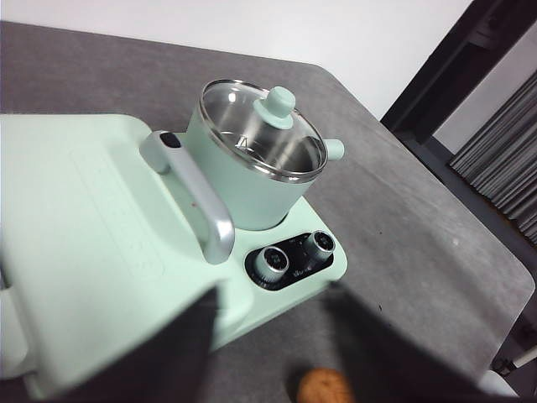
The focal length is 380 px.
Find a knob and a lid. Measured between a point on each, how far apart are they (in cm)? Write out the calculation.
Knob: at (271, 264), depth ~ 38.5 cm
Lid: at (256, 123), depth ~ 40.4 cm
Gap in the image plane ~ 14.8 cm
Depth gap = 40.4 - 38.5 = 1.9 cm
Distance = sqrt(gap in the image plane**2 + depth gap**2) = sqrt(14.8**2 + 1.9**2) = 14.9 cm
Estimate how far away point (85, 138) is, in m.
0.361
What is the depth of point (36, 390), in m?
0.246
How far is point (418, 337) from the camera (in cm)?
52.9
